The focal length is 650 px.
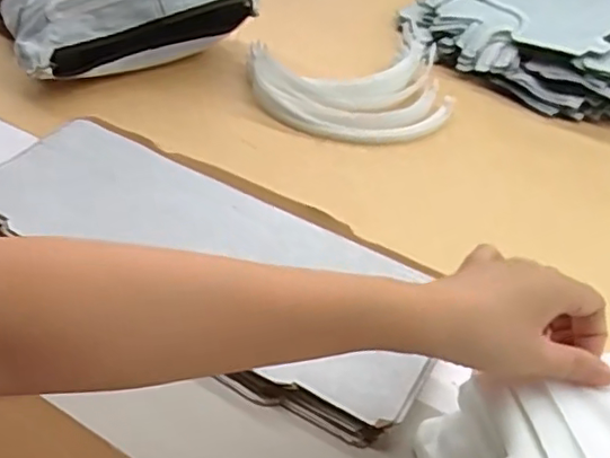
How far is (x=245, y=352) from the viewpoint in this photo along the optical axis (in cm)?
33.7

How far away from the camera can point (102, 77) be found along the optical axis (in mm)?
758

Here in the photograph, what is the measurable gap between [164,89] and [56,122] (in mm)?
143

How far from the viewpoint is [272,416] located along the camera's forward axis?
1.481 feet

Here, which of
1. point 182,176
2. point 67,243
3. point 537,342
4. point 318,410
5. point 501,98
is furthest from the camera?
point 501,98

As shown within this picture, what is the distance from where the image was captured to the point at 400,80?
2.618ft

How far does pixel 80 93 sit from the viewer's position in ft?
2.447

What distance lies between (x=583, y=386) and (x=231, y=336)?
0.213 metres

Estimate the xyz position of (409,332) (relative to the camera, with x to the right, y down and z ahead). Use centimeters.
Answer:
(5.3, 5.4, 35.0)

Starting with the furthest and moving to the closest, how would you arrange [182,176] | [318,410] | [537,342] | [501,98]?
[501,98]
[182,176]
[318,410]
[537,342]

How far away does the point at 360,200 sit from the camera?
0.717 meters

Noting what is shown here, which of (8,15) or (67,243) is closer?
(67,243)

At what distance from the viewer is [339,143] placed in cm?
74.0

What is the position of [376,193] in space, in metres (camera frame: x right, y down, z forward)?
(0.072, -0.036, 0.719)

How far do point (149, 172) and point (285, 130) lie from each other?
0.177 metres

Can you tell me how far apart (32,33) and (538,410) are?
622 millimetres

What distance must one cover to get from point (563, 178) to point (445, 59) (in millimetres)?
229

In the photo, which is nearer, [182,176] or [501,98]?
[182,176]

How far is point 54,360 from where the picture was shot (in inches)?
11.41

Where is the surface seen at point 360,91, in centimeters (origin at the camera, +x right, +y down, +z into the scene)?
(5.8, -15.4, 78.0)

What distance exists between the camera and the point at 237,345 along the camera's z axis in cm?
33.3

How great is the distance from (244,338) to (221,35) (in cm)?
59.1
